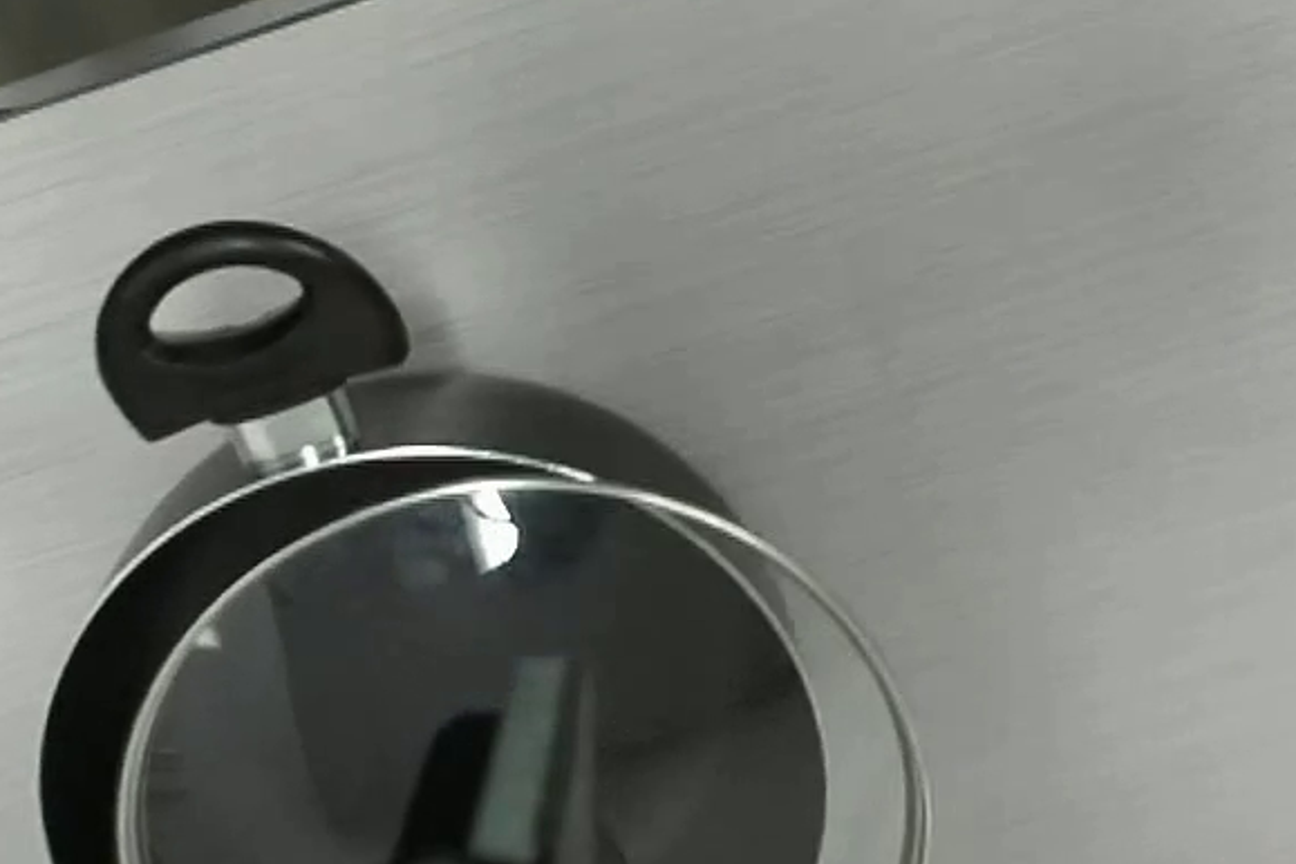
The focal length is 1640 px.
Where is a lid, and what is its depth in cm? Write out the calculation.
Pixel: (558, 605)
Endpoints: (156, 680), (920, 774)
Apparent size = sqrt((920 - 156)**2 + (774 - 680)**2) = 770 px
Physical size ~ 23.1 cm
Distance = focal length * physical size / apparent size = 1640 * 23.1 / 770 = 49.2 cm
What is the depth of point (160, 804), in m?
0.52
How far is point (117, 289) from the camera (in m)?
0.44
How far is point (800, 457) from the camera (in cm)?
59.2
